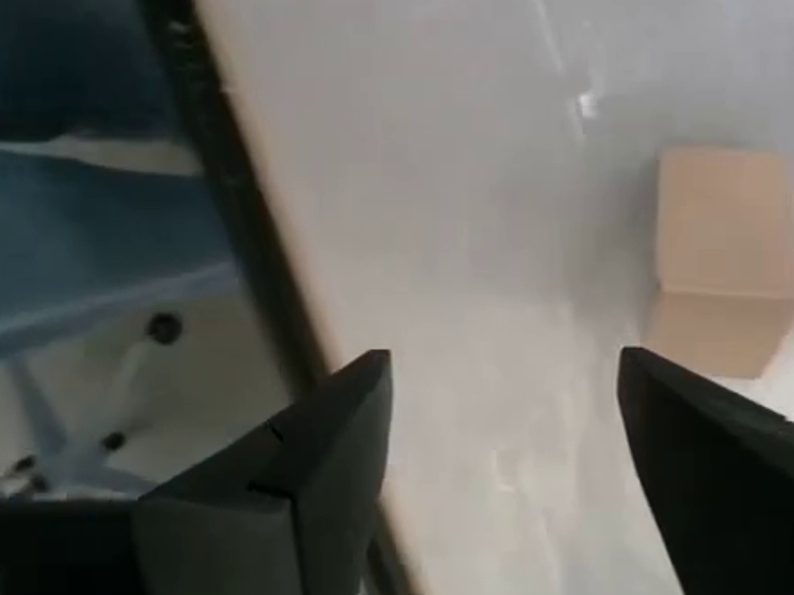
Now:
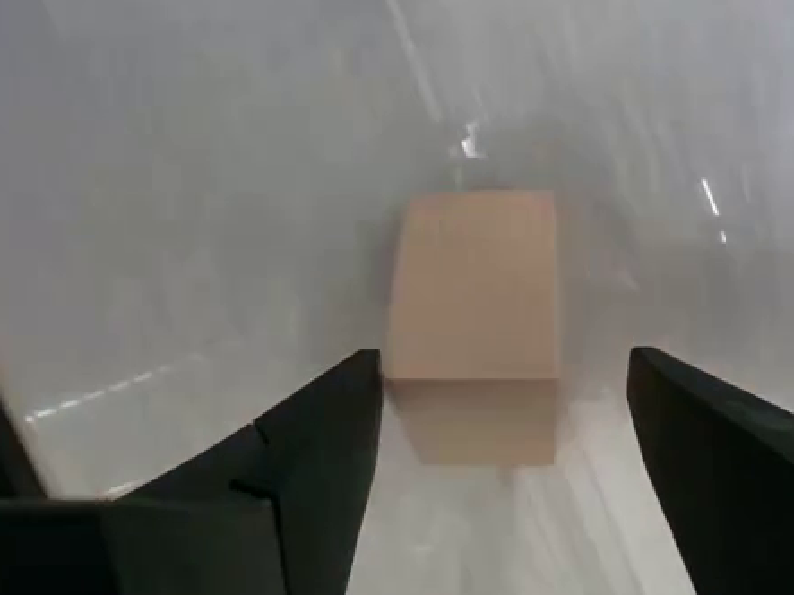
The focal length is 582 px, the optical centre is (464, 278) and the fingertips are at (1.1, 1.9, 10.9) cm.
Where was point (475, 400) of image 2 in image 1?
[716, 315]
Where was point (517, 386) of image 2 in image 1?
[757, 305]
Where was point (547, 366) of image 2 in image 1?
[785, 288]
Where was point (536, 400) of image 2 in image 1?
[766, 317]
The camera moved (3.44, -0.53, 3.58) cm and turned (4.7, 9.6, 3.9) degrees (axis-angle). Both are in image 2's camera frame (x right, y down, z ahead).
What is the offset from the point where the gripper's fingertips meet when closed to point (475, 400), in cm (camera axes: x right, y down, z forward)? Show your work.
Same point in image 1: (716, 315)
Lens distortion: small
With the camera's turn undone = (716, 315) rotated by (-4.7, -9.6, -3.9) degrees = (612, 347)
Disparity in x = 612 - 475 = 137 px
Pixels from centre = 612 - 464 = 148 px
Depth = (focal length * move right - pixels from centre * move ahead) / disparity = (582 * 3.44 - 148 * 3.58) / 137 = (2002.08 - 529.84) / 137 = 1472.24 / 137 = 10.7 cm
Right of the camera = (x - centre x) * depth / focal length = (475 - 464) * 10.7 / 582 = 0.2 cm
Down from the camera = (y - centre y) * depth / focal length = (400 - 278) * 10.7 / 582 = 2.2 cm
From the fingertips = (right, down, depth) - fingertips = (0.2, 2.2, 10.7) - (1.1, 1.9, 10.9) = (-0.9, 0.3, -0.2) cm
Between the fingers? yes
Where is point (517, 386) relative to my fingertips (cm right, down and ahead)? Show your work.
Same point in image 1: (757, 305)
Lens distortion: small
With the camera's turn undone = (757, 305) rotated by (-4.7, -9.6, -3.9) degrees = (647, 334)
Disparity in x = 647 - 517 = 130 px
Pixels from centre = 647 - 464 = 183 px
Depth = (focal length * move right - pixels from centre * move ahead) / disparity = (582 * 3.44 - 183 * 3.58) / 130 = (2002.08 - 655.14) / 130 = 1346.94 / 130 = 10.4 cm
Right of the camera = (x - centre x) * depth / focal length = (517 - 464) * 10.4 / 582 = 0.9 cm
Down from the camera = (y - centre y) * depth / focal length = (386 - 278) * 10.4 / 582 = 1.9 cm
From the fingertips = (right, down, depth) - fingertips = (0.9, 1.9, 10.4) - (1.1, 1.9, 10.9) = (-0.2, 0.0, -0.5) cm
Between the fingers? yes
